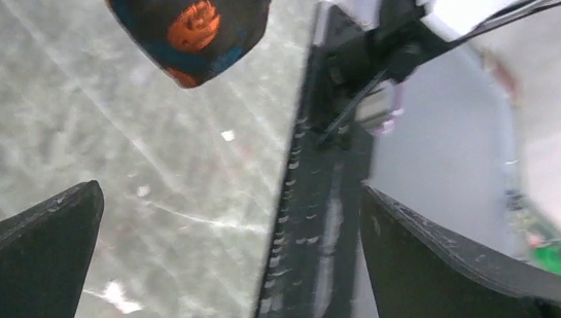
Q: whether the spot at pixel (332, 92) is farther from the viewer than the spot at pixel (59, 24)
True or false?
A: True
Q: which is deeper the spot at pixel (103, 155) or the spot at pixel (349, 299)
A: The spot at pixel (349, 299)
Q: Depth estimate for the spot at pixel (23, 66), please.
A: About 31.3 cm
